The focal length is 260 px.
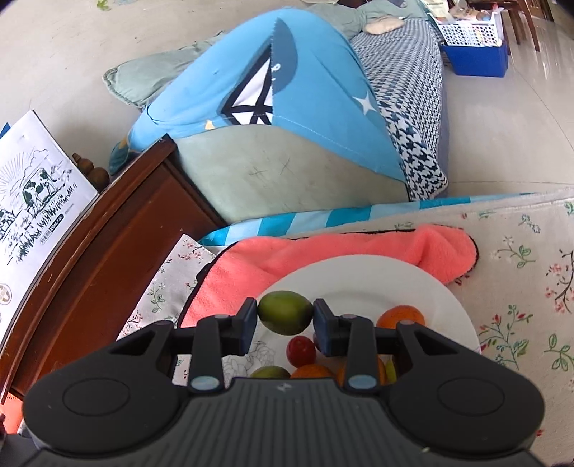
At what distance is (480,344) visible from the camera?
13.1 centimetres

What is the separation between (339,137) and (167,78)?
0.58 metres

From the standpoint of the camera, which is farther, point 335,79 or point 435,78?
point 435,78

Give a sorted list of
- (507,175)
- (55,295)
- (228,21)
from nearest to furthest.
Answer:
(55,295) → (507,175) → (228,21)

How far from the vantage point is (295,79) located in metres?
0.22

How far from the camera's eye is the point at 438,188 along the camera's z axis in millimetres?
392

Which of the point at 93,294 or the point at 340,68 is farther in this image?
the point at 93,294

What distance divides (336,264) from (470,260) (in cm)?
11.0

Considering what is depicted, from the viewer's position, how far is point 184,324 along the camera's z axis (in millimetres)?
263

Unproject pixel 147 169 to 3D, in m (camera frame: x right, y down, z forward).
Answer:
(-0.200, -0.107, 0.348)

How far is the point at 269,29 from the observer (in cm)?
18.7

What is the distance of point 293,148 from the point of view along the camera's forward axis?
0.28m

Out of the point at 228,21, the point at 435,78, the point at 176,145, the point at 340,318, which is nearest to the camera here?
the point at 340,318

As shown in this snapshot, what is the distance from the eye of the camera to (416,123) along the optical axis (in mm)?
315

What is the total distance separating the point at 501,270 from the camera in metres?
0.15

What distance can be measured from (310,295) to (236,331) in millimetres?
127

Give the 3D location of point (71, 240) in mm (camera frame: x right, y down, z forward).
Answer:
(-269, -2, 263)

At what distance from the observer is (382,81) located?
1.326ft

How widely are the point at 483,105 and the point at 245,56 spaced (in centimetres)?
116.0

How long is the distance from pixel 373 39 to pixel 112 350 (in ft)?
4.33

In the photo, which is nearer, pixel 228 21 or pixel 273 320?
pixel 273 320

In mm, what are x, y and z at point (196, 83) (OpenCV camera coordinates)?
(-101, -186, 264)

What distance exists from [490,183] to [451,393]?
2.588ft
